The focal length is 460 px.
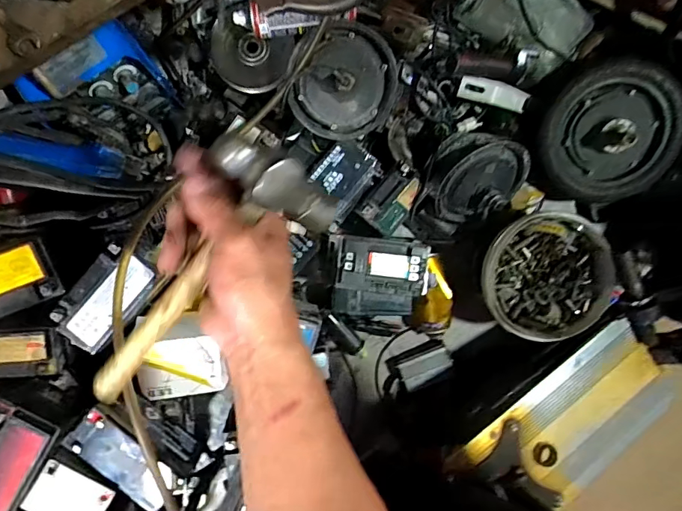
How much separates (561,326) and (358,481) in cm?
61.4

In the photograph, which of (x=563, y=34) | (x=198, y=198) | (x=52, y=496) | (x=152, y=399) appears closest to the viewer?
(x=198, y=198)

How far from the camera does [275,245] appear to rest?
1.110 ft

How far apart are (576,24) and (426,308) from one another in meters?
0.534

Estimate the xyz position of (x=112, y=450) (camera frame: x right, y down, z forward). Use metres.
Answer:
(-0.286, 0.244, 0.577)

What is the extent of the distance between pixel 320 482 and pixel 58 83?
21.91 inches

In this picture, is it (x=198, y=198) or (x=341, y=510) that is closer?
(x=341, y=510)

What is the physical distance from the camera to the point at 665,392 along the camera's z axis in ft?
2.552

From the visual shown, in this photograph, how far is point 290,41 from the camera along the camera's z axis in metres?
0.733

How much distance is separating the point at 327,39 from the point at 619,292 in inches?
24.73

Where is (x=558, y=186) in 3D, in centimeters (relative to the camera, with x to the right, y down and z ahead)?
(39.2, -12.5, 84.4)

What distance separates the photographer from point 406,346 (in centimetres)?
89.8

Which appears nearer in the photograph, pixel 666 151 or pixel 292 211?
pixel 292 211

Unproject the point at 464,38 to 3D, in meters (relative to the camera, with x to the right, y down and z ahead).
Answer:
(0.208, -0.366, 0.775)

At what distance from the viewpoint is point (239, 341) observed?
1.057 ft

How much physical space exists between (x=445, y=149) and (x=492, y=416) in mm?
436

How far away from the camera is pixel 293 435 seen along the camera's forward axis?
0.987 feet

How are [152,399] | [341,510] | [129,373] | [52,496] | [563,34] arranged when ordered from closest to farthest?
[341,510] → [129,373] → [52,496] → [152,399] → [563,34]

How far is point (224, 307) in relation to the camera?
0.314 m

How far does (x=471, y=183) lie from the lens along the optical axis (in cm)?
77.4

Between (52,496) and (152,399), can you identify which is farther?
(152,399)

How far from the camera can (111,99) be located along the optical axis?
2.034 ft

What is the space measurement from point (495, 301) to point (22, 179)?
65.7cm
